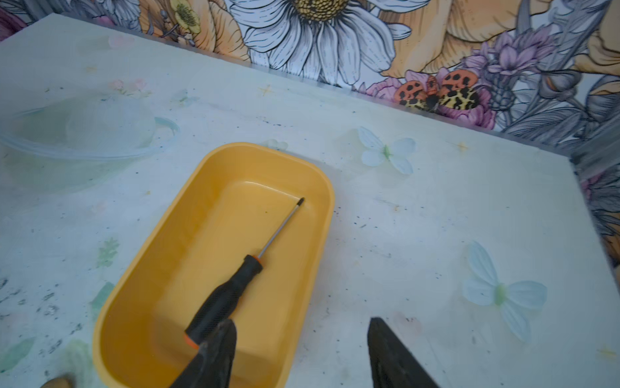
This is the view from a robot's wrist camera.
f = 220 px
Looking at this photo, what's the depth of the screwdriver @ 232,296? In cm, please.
22.6 centimeters.
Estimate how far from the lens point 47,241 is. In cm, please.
26.0 centimeters.
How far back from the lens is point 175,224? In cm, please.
23.4 centimeters.
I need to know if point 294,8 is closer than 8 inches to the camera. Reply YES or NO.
NO.
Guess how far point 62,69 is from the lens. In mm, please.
405 millimeters.
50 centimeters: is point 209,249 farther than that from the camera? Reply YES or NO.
NO.
